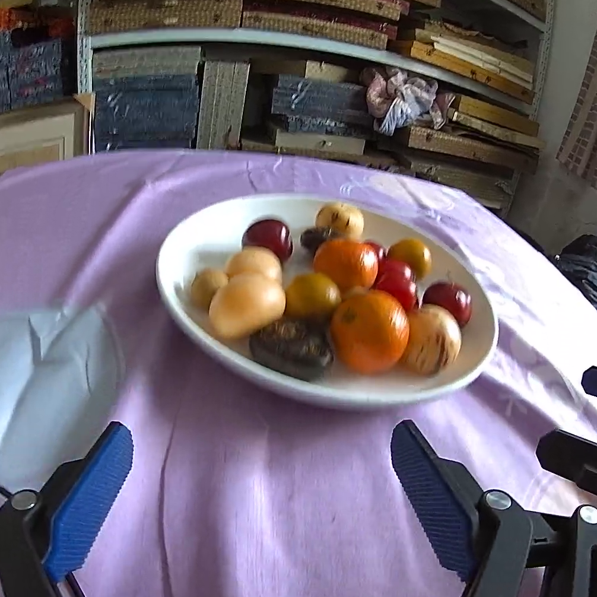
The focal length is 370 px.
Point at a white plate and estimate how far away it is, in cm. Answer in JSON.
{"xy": [203, 239], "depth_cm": 29.7}
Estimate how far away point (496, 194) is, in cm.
131.9
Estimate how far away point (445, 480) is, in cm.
7.6
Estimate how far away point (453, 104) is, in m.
1.09
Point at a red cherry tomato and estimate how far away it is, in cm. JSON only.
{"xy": [447, 295], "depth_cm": 23.4}
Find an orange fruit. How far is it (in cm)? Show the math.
Pixel: (368, 325)
Opposite edges: (361, 294), (380, 372)
Apparent size = √((380 − 361)² + (372 − 294)²) = 80 px
Real size ≈ 4.7 cm
Depth = focal length × real size / apparent size = 370 × 4.7 / 80 = 21.7 cm
